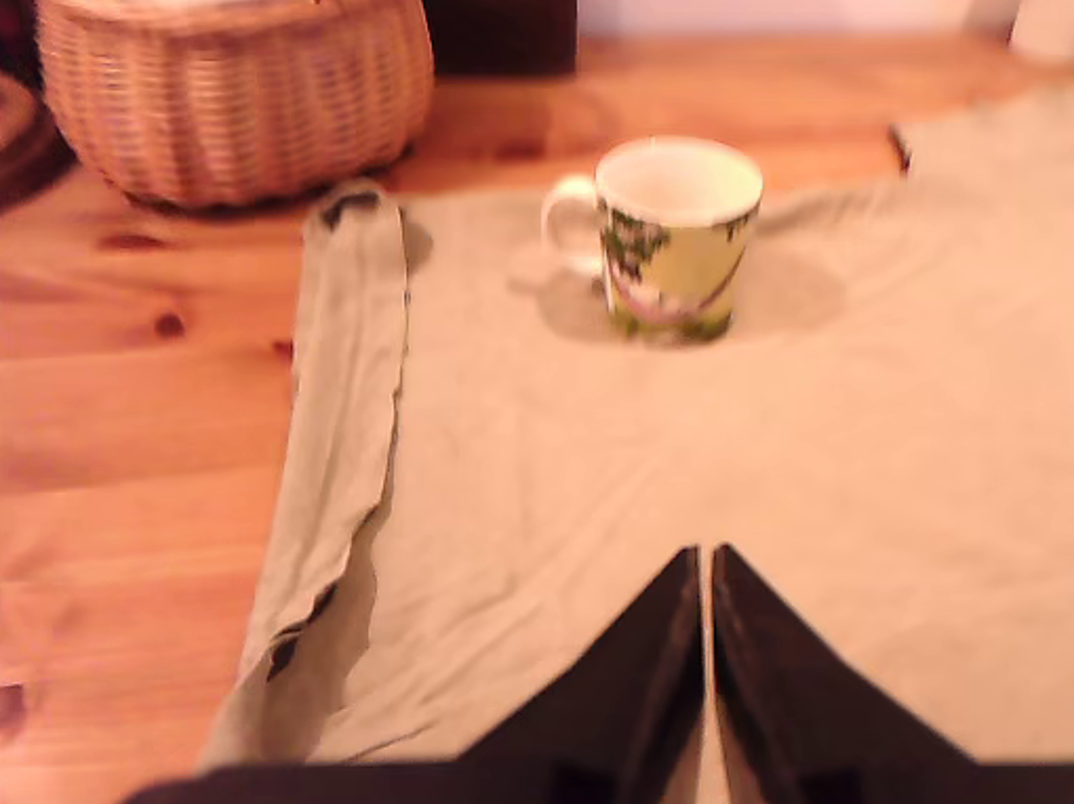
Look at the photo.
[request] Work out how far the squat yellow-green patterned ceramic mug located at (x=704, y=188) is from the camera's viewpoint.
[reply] About 19.6 inches.
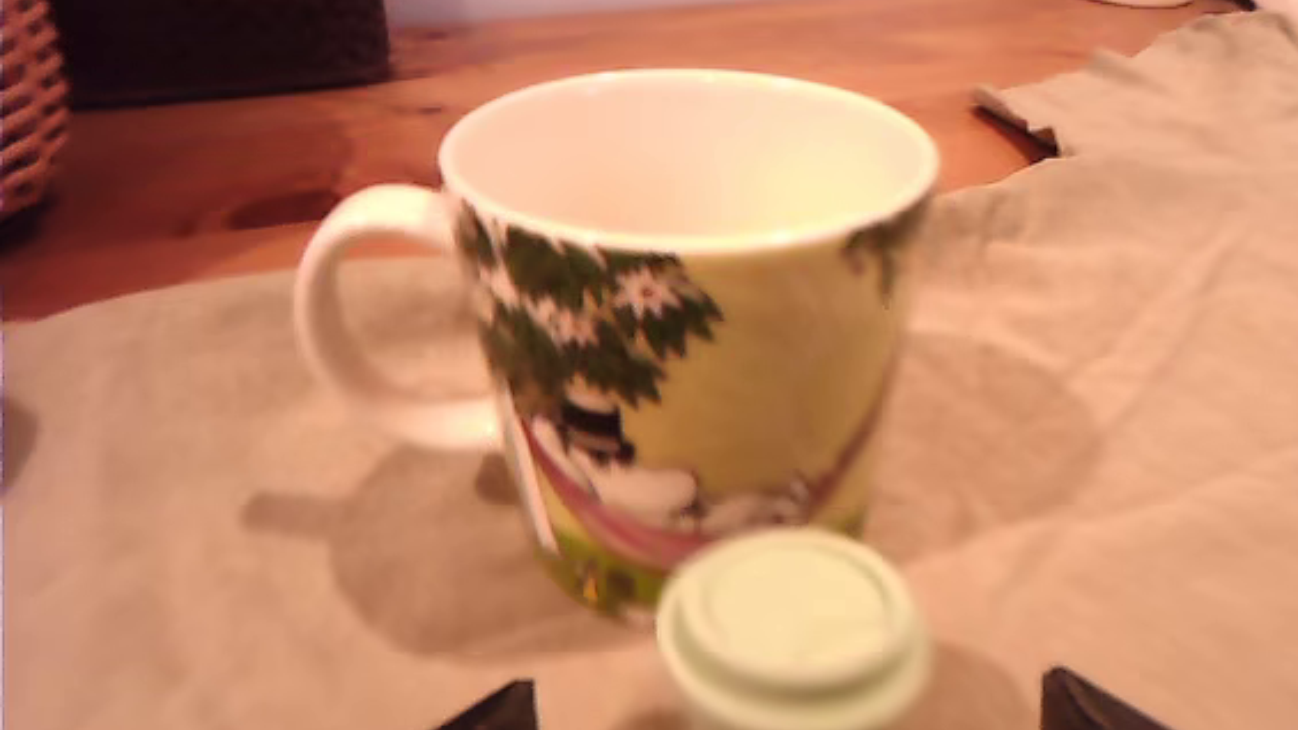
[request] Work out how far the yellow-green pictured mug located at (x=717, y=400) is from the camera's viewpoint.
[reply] About 6.1 inches.
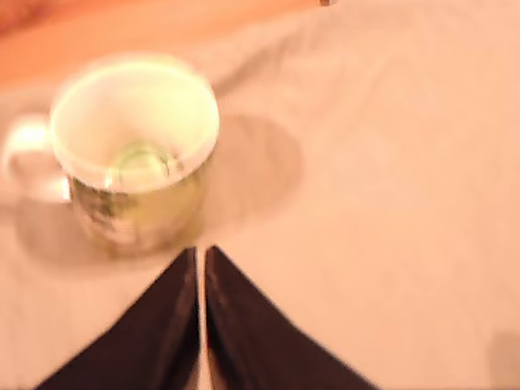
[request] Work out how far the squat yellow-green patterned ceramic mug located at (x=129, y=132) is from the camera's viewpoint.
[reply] About 14.1 inches.
